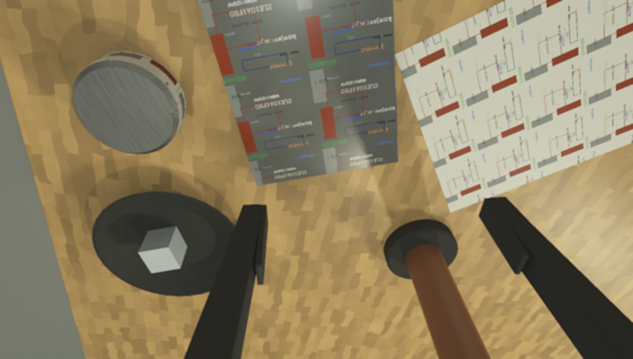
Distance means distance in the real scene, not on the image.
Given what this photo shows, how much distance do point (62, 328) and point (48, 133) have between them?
1693 mm

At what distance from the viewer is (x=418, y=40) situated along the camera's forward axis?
0.321m

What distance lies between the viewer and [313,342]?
57.9 cm

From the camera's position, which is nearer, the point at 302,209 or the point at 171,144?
the point at 171,144

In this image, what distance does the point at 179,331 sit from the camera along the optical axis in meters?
0.539

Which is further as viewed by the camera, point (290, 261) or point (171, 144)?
point (290, 261)

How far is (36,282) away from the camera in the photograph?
4.721ft

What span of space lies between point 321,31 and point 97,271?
1.311 feet

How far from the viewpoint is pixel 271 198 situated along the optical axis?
1.343 ft

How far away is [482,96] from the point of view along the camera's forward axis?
1.163 ft

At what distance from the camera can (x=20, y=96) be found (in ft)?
1.068

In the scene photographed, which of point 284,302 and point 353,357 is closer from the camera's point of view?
point 284,302

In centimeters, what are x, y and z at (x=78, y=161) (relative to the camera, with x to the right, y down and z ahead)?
(-24.1, -1.8, 36.7)

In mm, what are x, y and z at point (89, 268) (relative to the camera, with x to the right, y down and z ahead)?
(-283, 110, 453)

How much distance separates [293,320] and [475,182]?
0.325m

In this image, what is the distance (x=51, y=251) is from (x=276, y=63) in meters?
1.457

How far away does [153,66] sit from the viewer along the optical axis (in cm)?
30.0
